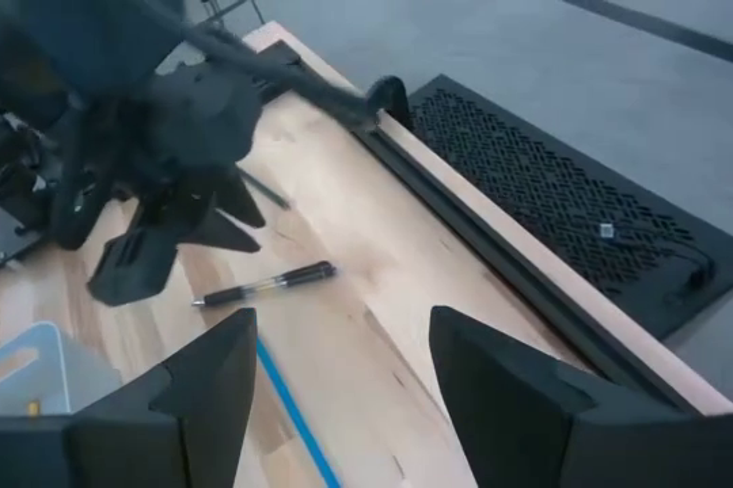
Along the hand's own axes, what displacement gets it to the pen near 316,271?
right: 0.2 cm; down: 10.2 cm; forward: 26.0 cm
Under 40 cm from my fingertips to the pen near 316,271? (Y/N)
Y
